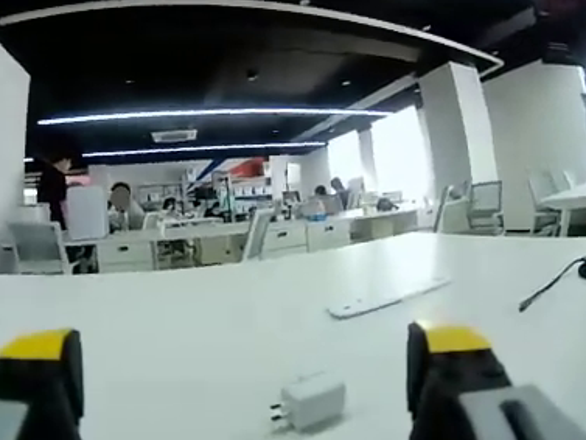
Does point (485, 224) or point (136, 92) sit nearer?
point (485, 224)

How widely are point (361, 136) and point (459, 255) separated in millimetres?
5590

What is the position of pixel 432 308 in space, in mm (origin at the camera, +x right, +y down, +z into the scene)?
(229, 146, 486)

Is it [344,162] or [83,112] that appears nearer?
[83,112]

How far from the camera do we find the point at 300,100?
5.199 meters

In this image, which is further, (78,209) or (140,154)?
(140,154)

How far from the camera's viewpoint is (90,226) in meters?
2.067

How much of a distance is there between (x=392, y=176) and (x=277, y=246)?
4.483 metres

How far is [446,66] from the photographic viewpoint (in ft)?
13.675

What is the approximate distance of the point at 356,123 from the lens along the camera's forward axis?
6.055 metres

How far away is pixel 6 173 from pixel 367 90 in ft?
17.372

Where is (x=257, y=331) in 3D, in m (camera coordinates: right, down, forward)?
(-0.049, 0.169, 0.473)

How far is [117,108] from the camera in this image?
4.142m

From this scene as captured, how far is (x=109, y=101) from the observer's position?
3.893 m

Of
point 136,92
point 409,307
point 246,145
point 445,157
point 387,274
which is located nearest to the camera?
point 409,307

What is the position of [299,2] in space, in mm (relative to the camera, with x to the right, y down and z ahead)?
(129, -1968, 2544)

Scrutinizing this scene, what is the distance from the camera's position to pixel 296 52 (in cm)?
363.5

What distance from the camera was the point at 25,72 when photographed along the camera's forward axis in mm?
2386

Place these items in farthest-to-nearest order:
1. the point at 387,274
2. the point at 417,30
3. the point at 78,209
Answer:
the point at 417,30 > the point at 78,209 > the point at 387,274

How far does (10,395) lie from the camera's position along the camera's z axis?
1.90 inches

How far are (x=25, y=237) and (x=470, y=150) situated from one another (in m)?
5.145

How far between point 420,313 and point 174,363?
36.2 centimetres

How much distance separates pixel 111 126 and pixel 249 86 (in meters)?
2.300
